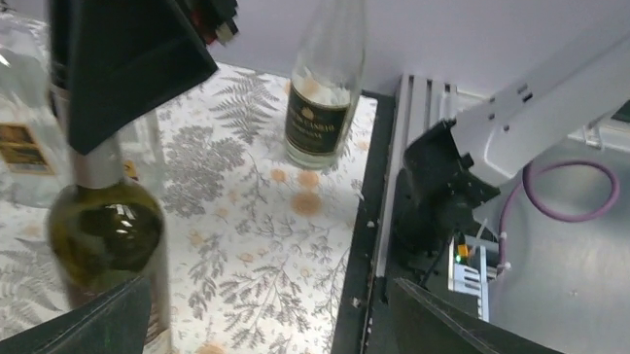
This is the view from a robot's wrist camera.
- Find the left/right offset of the labelled bottle located at x=105, y=216 relative to the tips of the gripper.
- From here, 9.6 cm to the left.
- How far does the hand need to go straight ahead to be even with the labelled bottle located at x=105, y=216?
- It's 7.9 cm.
